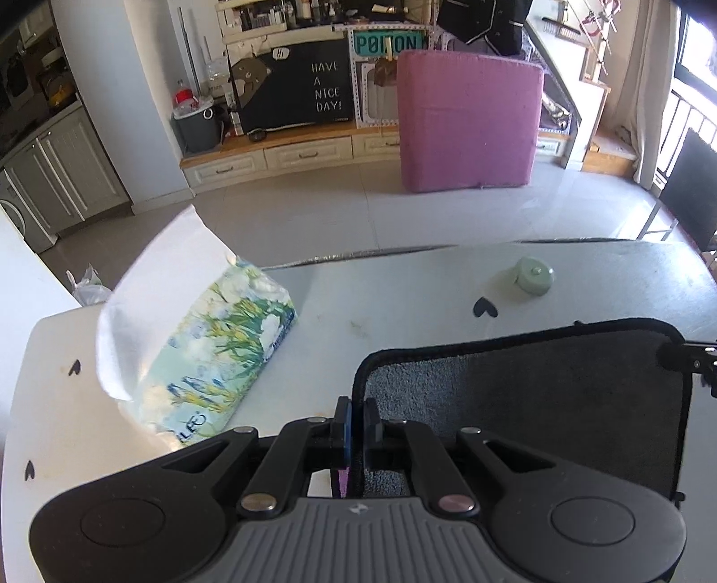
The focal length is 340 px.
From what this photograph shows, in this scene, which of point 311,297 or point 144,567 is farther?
point 311,297

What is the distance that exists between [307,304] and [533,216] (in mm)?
1601

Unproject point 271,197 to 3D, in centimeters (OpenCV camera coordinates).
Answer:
(-45.3, -68.8, 164.3)

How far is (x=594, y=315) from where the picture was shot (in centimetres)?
32.0

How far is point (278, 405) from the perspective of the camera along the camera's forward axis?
0.290m

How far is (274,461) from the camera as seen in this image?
7.7 cm

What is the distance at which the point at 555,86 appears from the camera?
1.287 metres

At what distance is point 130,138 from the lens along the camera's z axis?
131.4 centimetres

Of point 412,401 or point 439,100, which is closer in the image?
point 412,401

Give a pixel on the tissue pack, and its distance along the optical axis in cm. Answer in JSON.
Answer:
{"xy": [211, 354], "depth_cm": 24.5}

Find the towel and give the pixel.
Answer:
(516, 404)

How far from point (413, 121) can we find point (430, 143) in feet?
0.454

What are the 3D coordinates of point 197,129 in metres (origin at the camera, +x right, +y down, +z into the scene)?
(-0.882, -1.090, 1.457)

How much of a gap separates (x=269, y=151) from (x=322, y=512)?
6.194ft

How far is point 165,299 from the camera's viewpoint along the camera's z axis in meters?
0.229

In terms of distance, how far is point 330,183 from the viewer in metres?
1.671

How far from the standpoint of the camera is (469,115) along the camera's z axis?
1277 mm

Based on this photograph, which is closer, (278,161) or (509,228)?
(509,228)

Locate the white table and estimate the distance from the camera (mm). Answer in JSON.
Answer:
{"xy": [403, 287], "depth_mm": 352}

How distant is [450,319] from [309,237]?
4.051 ft
